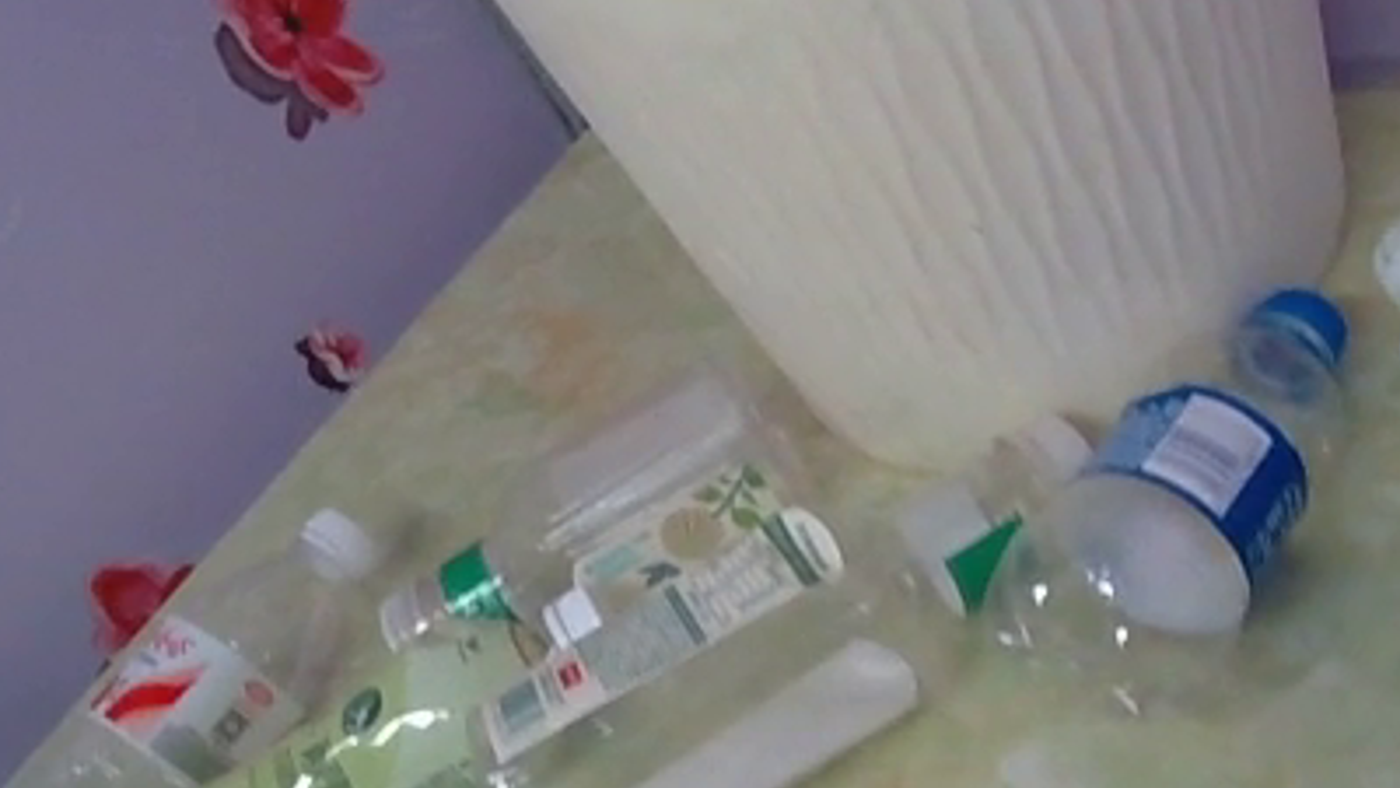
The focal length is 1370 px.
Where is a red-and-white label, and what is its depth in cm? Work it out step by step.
Pixel: (187, 698)
Edge pixels: (150, 755), (240, 657)
Apparent size = √((240 − 150)² + (755 − 657)²) = 133 px
Physical size ≈ 4.7 cm
Distance = focal length × physical size ÷ apparent size = 1370 × 4.7 ÷ 133 = 48.4 cm
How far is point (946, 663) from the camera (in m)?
0.43
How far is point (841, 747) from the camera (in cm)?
41.4
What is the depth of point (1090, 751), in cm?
38.5
